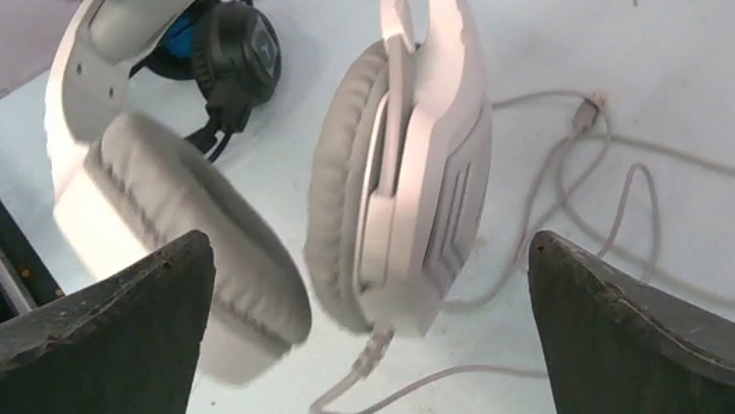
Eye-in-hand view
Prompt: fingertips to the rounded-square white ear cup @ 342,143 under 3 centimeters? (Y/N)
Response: N

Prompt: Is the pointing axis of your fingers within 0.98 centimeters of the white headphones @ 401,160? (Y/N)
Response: N

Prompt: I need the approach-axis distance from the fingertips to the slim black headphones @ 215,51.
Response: Something like 34.1 centimeters.

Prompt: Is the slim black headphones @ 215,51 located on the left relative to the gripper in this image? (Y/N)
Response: Y

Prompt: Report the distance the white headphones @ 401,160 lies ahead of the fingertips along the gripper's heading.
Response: 4.4 centimeters along the approach axis.

